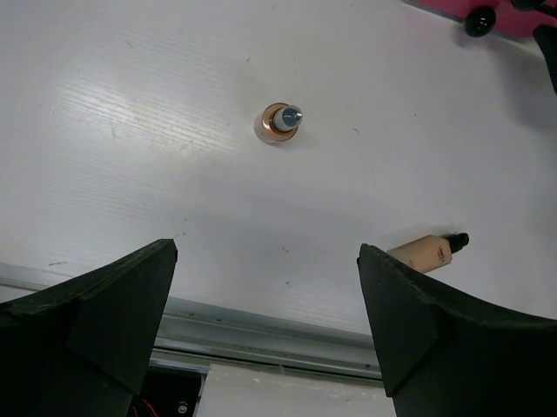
- what sideways move puts the gripper in line with the beige bottle seen at <430, 252> in millimetres?
= right 185
- Distance from the jaw tips to the beige bottle seen at <430, 252> along the approach axis in millimetres?
= 139
